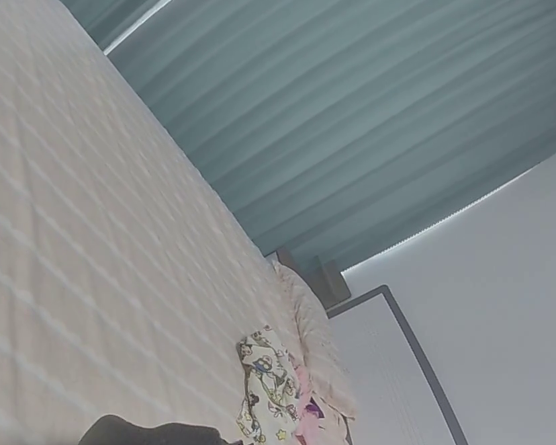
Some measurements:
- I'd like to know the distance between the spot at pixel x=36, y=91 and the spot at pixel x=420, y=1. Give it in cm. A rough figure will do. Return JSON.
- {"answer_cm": 172}
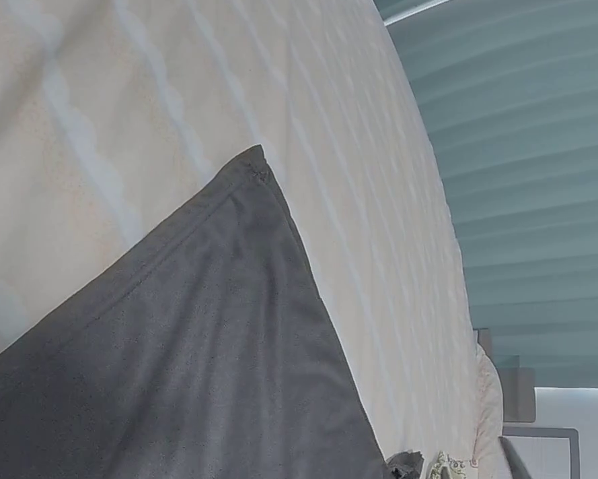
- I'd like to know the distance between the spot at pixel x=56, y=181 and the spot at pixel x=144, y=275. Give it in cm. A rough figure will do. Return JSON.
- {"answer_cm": 6}
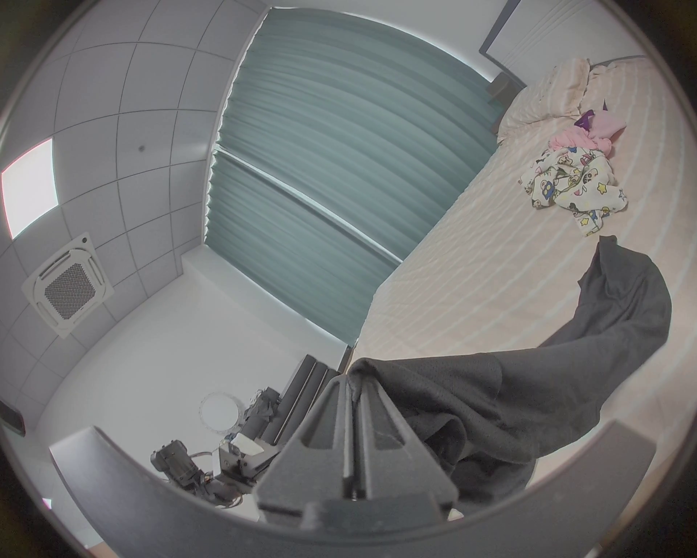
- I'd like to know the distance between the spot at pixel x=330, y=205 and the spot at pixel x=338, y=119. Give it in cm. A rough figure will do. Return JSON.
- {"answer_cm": 79}
